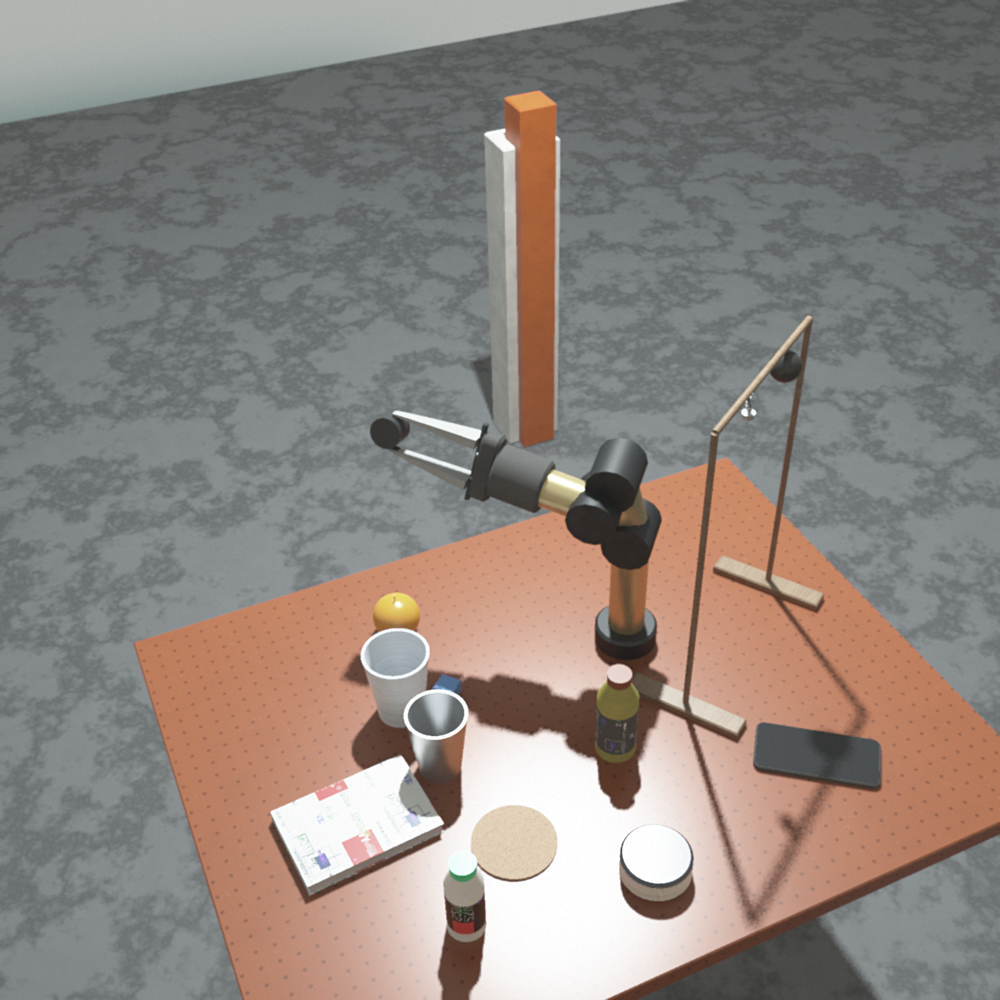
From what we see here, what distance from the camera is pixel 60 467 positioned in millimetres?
3312

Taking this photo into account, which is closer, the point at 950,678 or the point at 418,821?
the point at 418,821

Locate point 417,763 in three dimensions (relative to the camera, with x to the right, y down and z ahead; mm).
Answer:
(-103, 329, 1549)

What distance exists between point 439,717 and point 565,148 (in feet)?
11.954

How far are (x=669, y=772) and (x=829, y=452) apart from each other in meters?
1.915

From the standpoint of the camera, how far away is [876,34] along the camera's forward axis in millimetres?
5671

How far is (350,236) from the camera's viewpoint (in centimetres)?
428.0

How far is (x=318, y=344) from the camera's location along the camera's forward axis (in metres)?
3.752

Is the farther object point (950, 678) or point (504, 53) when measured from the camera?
point (504, 53)

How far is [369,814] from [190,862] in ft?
3.330

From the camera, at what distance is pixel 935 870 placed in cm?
230.7

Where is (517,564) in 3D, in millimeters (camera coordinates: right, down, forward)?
(26, 96, 1853)

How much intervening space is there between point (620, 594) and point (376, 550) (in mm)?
1460

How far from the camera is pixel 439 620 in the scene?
176.6cm

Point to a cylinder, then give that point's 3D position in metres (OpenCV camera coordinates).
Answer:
(389, 430), at (-0.142, -0.090, 1.599)

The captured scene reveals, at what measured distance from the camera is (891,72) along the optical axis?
5.315m

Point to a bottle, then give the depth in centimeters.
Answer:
[464, 898], 132.6 centimeters

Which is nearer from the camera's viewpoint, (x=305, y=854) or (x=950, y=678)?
(x=305, y=854)

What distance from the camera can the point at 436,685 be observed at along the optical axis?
164.6cm
